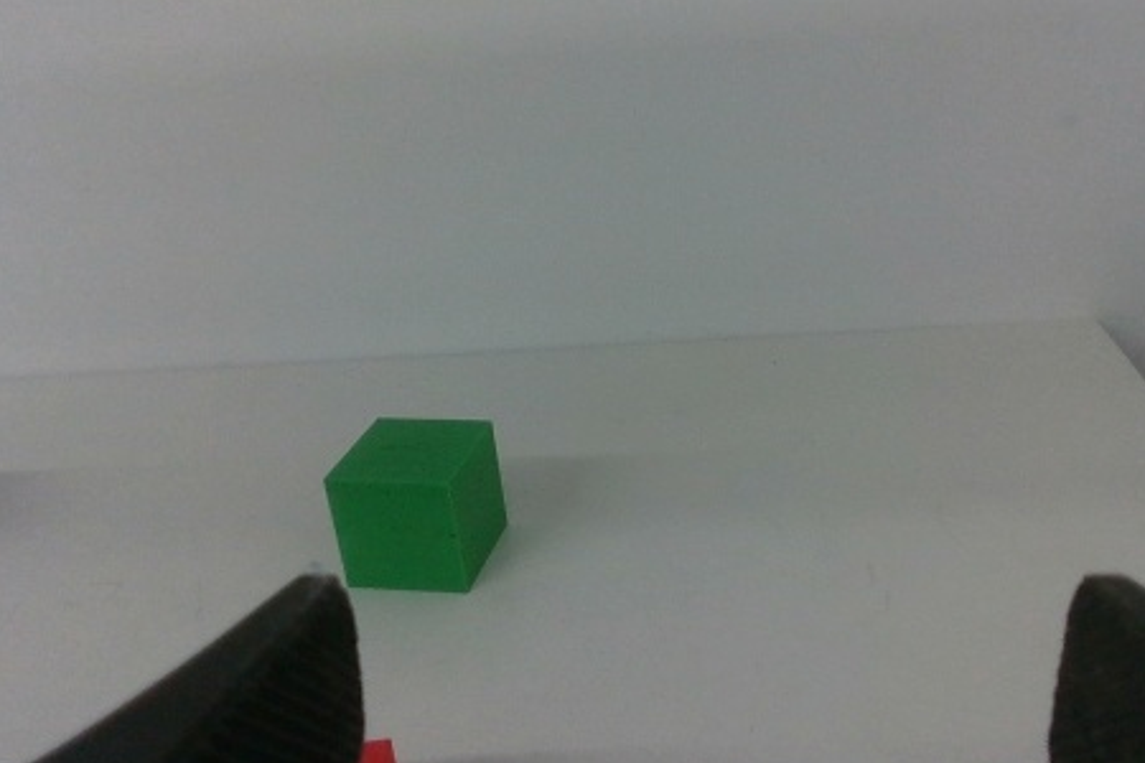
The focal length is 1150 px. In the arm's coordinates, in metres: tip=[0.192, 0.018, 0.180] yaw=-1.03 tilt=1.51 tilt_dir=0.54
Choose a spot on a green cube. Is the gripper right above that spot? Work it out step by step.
Green cube: pixel (418, 504)
Where the gripper would land: below the image
Error right in the image ≈ -0.103 m
Error up in the image ≈ 0.286 m
Image right, in the arm's axes = (cos(yaw), sin(yaw)) = (cos(-1.03), sin(-1.03)) = (0.515, -0.857)
Image up, in the arm's axes = (-sin(yaw), cos(yaw)) = (0.857, 0.515)
Move = error right × image right + error up × image up = -0.103 × (0.515, -0.857) + 0.286 × (0.857, 0.515) = (0.192, 0.236) m
Goal = tip + move = (0.192, 0.018) + (0.192, 0.236) = (0.384, 0.254) m
Length of the move = √(0.192² + 0.236²) = 0.304 m
Lined up (within 0.02 m)? 0.304 ≥ 0.02, so no
